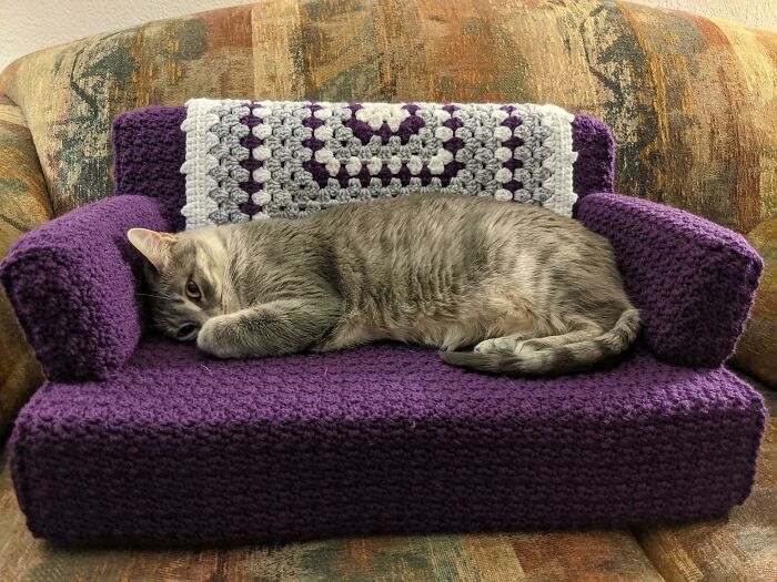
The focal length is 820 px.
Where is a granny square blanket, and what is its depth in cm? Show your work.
Location: (367, 155)
Endpoints: (184, 162), (574, 152)
Size in the image = √((574 − 184)² + (162 − 152)²) = 390 px
True size ≈ 38.2 cm
Distance from the camera = focal length × true size ÷ size in the image = 820 × 38.2 ÷ 390 = 80.3 cm
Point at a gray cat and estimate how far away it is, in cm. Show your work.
Location: (399, 283)
Endpoints: (150, 274), (625, 296)
Size in the image = √((625 − 150)² + (296 − 274)²) = 476 px
True size ≈ 42.9 cm
Distance from the camera = focal length × true size ÷ size in the image = 820 × 42.9 ÷ 476 = 73.9 cm
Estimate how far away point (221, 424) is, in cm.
58.4
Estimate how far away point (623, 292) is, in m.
0.70
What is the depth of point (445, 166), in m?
0.81
